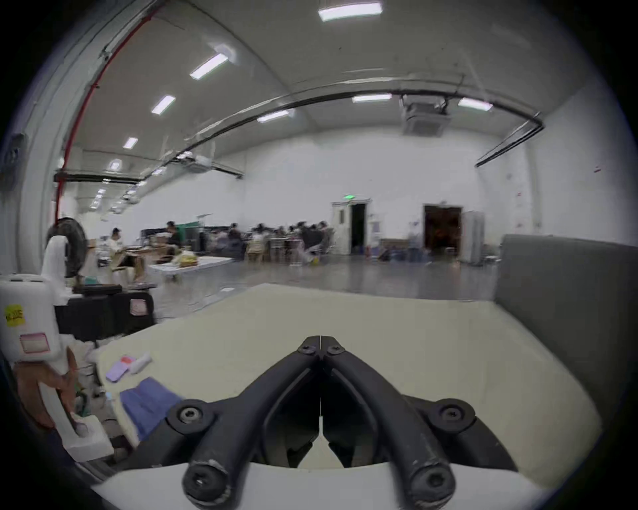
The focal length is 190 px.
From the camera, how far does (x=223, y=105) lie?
433.1 centimetres

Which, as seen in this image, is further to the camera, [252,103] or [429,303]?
[252,103]

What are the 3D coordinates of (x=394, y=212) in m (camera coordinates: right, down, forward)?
(2.768, -1.581, 6.478)

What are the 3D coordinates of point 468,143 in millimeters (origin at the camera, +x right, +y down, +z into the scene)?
(5941, -4409, 5044)

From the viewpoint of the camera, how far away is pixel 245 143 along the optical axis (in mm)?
7502

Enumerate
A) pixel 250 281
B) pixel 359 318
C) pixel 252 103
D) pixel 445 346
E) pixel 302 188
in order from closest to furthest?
pixel 445 346 → pixel 359 318 → pixel 250 281 → pixel 252 103 → pixel 302 188

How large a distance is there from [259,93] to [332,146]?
3.644m

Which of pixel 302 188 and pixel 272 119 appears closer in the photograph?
pixel 272 119

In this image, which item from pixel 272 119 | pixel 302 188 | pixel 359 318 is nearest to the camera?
pixel 359 318

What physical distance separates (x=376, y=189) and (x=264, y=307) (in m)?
6.607

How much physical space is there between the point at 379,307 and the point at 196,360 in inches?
40.97

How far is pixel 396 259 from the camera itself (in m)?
6.079

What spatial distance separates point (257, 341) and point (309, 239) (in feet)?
14.399

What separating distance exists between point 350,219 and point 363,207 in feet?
2.220

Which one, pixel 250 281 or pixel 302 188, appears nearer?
pixel 250 281

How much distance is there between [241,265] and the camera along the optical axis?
534.2 centimetres

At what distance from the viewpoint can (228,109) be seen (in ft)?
14.872

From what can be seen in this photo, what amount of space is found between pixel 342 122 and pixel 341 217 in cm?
389.2

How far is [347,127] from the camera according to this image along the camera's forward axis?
651.8 cm

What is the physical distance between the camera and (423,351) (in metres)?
0.640

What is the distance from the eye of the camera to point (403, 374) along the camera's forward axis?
0.529 metres

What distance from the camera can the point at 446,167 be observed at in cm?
559.1

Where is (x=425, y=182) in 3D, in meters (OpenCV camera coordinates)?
(3.965, -2.705, 5.956)
